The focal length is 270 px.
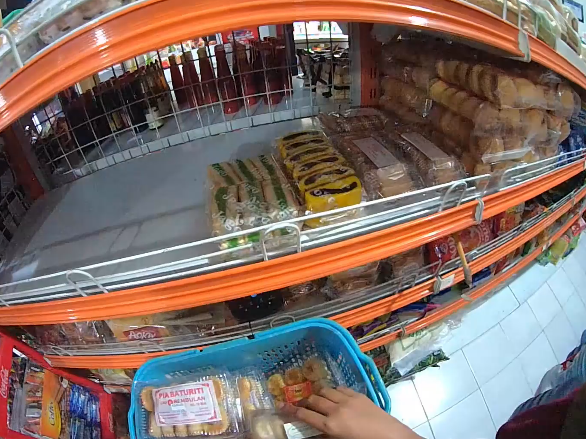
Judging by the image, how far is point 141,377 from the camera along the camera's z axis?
13.31 inches

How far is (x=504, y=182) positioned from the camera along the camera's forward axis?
32.7 centimetres

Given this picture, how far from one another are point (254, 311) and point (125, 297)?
0.209m

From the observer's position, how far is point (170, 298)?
26.3 centimetres

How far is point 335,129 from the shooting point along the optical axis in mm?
418

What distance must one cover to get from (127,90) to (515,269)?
1682 mm

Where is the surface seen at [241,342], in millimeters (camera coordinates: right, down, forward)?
(-80, 199, 386)

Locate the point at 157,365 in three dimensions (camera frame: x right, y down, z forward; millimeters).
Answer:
(-226, 253, 356)

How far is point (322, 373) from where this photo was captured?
0.403 metres

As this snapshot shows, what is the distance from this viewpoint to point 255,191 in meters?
0.282

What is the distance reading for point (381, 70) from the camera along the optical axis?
0.481m

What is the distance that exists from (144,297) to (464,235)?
0.555m

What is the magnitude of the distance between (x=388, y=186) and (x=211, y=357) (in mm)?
376

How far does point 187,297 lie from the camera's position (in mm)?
266

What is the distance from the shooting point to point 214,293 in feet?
0.894

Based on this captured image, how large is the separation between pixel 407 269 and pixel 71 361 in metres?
0.720

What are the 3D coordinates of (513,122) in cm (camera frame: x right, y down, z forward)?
(33.1, -14.0, 26.7)
